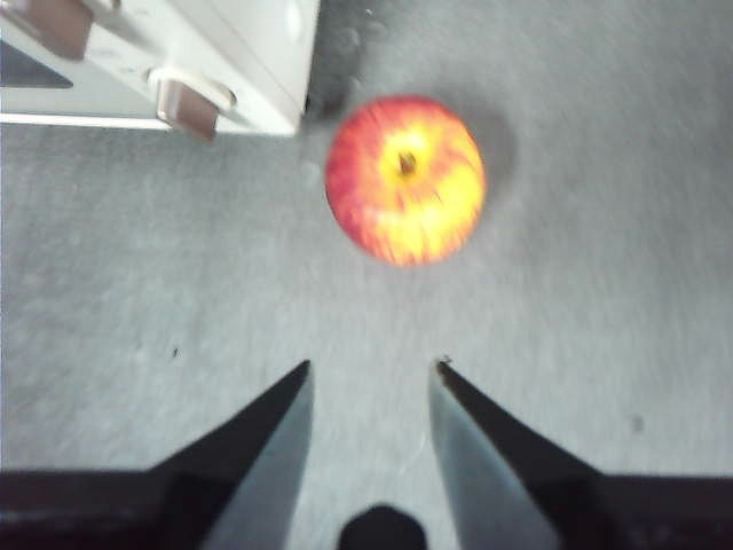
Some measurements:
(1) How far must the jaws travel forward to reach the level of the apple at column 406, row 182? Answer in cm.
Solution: 10.8
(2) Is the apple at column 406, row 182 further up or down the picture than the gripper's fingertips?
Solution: up
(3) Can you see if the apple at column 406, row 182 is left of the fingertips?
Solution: no
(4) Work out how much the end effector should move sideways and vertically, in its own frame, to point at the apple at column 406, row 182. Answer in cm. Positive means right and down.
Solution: (1.4, -2.8)
